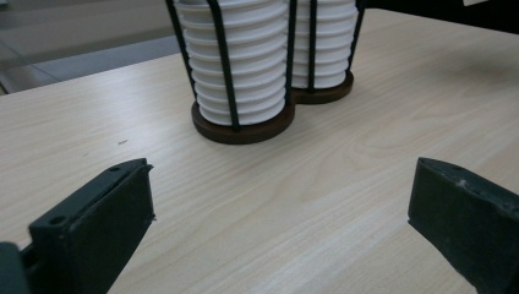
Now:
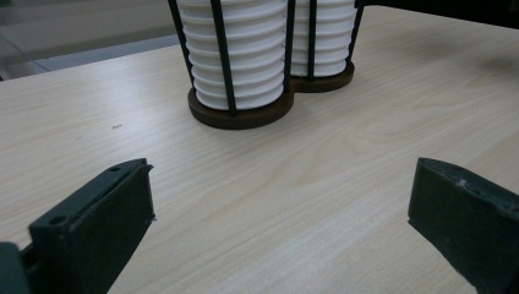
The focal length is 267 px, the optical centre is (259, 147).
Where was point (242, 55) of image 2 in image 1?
[245, 74]
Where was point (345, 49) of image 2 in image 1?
[345, 61]
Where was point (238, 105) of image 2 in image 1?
[240, 121]
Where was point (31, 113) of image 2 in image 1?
[38, 128]
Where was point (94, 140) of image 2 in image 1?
[102, 156]
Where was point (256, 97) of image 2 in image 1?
[258, 113]
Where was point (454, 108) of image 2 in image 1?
[452, 119]
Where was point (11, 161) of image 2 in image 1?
[22, 179]
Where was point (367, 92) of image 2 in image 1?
[367, 103]
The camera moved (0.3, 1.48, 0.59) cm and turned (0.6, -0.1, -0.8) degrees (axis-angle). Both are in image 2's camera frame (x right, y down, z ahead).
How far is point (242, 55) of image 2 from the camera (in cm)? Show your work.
Match in image 1: (245, 74)
Lens distortion: small
With the camera's turn undone = (245, 74) rotated by (-0.6, 0.1, 0.8) degrees = (247, 77)
Disparity in y = 77 - 55 = 22 px
Pixels from centre = 77 - 147 = -70 px
Depth = (focal length * move down - pixels from centre * move ahead) / disparity = (267 * 1.48 - (-70) * 0.59) / 22 = (395.16 - (-41.3)) / 22 = 436.46 / 22 = 19.8 cm
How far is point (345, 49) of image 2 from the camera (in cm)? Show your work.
Match in image 1: (345, 61)
Lens distortion: small
With the camera's turn undone = (345, 61) rotated by (-0.6, 0.1, 0.8) degrees = (346, 65)
Disparity in y = 65 - 49 = 16 px
Pixels from centre = 65 - 147 = -82 px
Depth = (focal length * move down - pixels from centre * move ahead) / disparity = (267 * 1.48 - (-82) * 0.59) / 16 = (395.16 - (-48.38)) / 16 = 443.54 / 16 = 27.7 cm
